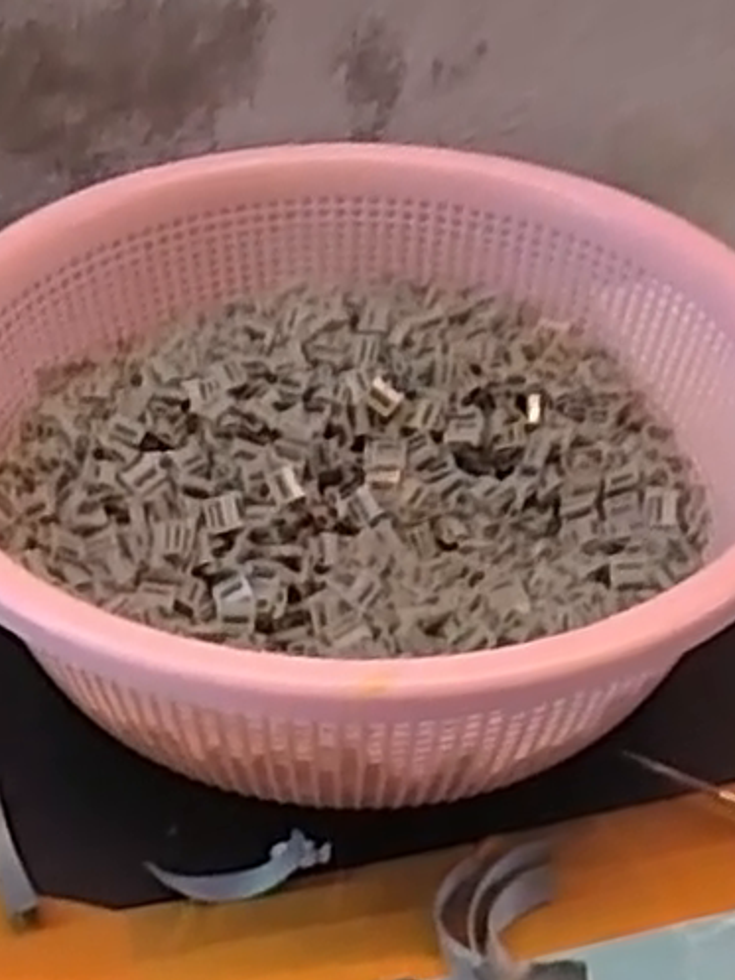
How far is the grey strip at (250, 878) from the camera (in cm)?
39.1
